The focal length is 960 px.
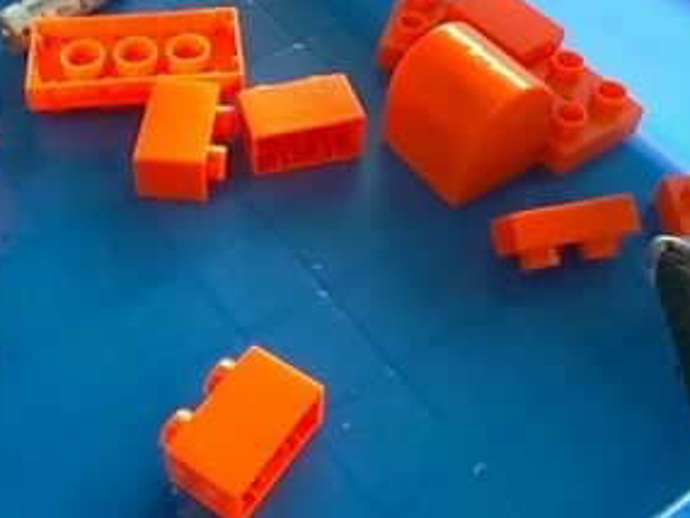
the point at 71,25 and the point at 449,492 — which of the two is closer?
the point at 449,492

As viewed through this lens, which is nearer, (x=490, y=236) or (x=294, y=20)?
(x=490, y=236)

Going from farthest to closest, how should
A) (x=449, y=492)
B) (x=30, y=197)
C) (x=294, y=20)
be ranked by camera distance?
(x=294, y=20) > (x=30, y=197) > (x=449, y=492)

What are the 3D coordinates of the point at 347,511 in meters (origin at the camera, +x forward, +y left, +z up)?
(0.200, 0.000, -0.051)

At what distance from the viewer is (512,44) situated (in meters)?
0.268

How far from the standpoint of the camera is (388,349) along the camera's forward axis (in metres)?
0.224

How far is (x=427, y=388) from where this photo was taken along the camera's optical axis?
219 mm

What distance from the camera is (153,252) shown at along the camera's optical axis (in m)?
0.235

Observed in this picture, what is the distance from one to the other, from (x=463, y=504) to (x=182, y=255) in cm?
8.7

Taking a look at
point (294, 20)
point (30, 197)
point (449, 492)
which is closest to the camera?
point (449, 492)

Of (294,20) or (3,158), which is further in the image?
(294,20)

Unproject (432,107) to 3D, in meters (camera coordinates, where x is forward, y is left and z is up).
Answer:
(0.242, -0.021, 0.038)

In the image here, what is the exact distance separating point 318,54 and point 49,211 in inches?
3.73

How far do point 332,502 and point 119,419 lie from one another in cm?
4.8

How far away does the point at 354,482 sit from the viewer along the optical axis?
204 mm

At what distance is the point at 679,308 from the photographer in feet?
0.333

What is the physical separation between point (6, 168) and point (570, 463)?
156mm

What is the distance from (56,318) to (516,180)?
0.404 ft

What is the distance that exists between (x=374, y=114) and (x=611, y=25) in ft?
0.219

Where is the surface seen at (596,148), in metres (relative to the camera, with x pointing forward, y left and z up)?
(0.261, -0.065, 0.029)

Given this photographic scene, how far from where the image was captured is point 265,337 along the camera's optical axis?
0.223 meters

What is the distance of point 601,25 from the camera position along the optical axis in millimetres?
266

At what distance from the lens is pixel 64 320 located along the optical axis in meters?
0.221
